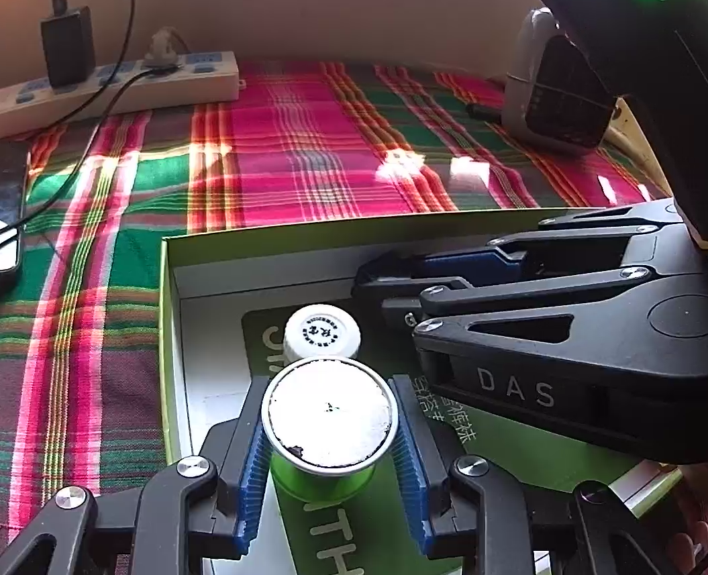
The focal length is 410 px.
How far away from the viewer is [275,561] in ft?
0.344

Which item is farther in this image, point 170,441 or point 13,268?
point 13,268

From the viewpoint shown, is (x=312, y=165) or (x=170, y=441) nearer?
(x=170, y=441)

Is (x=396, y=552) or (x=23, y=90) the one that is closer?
(x=396, y=552)

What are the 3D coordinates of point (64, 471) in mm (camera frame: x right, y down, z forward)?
(-100, 66, 108)

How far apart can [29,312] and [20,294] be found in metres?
0.015

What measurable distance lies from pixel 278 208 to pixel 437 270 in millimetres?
99

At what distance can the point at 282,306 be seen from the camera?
17.3 cm

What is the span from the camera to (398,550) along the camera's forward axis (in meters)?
0.113

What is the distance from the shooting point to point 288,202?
8.85 inches

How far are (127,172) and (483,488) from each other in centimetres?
25.4

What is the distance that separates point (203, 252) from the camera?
0.152 meters

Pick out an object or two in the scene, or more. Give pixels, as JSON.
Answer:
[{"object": "green can", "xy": [323, 480]}]

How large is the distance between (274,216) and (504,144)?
238 millimetres

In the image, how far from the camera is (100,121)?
0.796 ft

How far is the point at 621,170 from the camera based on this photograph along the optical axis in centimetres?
37.9

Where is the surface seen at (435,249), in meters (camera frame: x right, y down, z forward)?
(0.039, -0.018, 0.193)

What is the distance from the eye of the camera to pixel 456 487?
75mm
